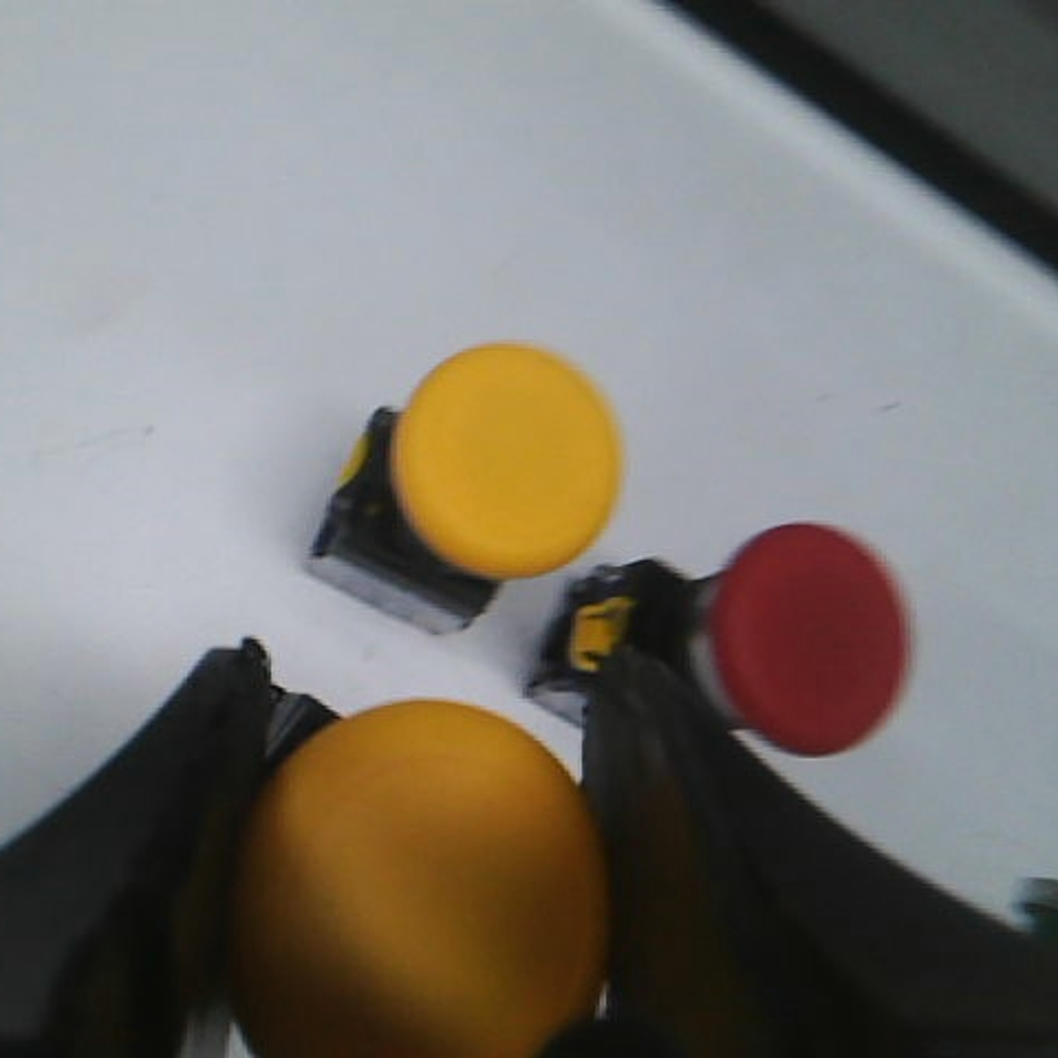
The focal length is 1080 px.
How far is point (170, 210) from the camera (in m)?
0.240
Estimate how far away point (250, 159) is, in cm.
24.8
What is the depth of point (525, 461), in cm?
16.7
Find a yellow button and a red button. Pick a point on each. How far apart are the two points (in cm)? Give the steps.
Yellow button: pixel (508, 452), depth ≈ 16.6 cm
Red button: pixel (807, 627), depth ≈ 17.4 cm
Offset in the image plane ≈ 5.6 cm
Depth offset = 17.4 − 16.6 = 0.8 cm
Distance = √(offset in the image plane² + depth offset²) = √(5.6² + 0.8²) = 5.7 cm
